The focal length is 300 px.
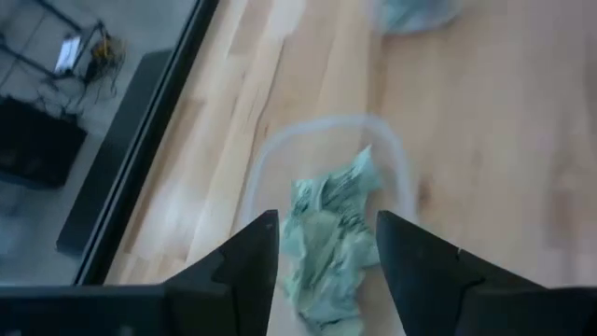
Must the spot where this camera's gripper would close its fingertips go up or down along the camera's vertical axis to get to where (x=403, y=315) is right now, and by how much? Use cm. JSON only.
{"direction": "down", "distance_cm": 2.2}

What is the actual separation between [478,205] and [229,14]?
0.339 meters

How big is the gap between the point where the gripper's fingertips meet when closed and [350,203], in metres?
0.075

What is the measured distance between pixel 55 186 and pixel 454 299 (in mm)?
2645

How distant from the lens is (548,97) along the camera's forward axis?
0.176m

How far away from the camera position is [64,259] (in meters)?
1.774

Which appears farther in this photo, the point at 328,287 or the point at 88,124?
the point at 88,124

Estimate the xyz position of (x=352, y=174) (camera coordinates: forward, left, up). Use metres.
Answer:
(0.185, -0.031, -0.002)

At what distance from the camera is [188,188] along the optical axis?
0.285m

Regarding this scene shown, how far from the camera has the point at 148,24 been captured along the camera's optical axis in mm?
2370

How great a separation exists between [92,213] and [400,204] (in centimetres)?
210.5

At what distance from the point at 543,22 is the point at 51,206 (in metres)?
2.668

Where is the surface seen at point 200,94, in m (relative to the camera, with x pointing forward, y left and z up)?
(0.330, 0.111, 0.083)

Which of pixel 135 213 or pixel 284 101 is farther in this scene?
pixel 135 213

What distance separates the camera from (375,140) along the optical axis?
216 mm

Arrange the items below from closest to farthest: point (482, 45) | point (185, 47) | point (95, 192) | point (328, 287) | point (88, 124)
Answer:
point (328, 287)
point (482, 45)
point (185, 47)
point (95, 192)
point (88, 124)

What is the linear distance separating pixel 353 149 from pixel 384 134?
0.025 metres

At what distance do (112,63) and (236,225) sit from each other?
277.5cm

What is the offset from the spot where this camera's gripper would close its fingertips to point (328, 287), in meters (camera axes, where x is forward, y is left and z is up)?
(0.059, -0.005, -0.046)

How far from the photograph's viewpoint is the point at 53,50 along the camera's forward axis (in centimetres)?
271.3

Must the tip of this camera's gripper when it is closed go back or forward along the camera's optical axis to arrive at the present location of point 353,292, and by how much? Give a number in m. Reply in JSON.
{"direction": "forward", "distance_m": 0.056}

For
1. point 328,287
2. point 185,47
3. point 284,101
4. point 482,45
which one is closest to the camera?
point 328,287

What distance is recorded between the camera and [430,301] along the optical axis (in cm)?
7.0

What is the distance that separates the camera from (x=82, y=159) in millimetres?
2096

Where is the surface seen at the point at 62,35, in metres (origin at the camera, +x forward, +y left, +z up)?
(2.753, 2.196, 1.242)

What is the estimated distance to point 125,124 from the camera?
199.4 cm

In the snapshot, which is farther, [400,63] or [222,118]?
[222,118]
